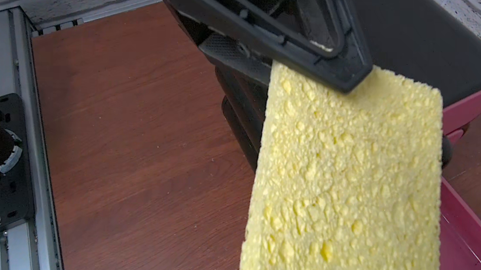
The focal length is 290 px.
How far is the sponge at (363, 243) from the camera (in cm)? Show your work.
True size ~ 7.3 cm
Opposite edges: (243, 243), (440, 244)
Size in the image = sqrt((440 - 243)**2 + (244 - 243)**2) = 197 px
Distance from the camera = focal length * true size / size in the image = 290 * 7.3 / 197 = 10.7 cm
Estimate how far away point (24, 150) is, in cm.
36.8
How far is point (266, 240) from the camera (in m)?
0.097
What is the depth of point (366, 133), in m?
0.116
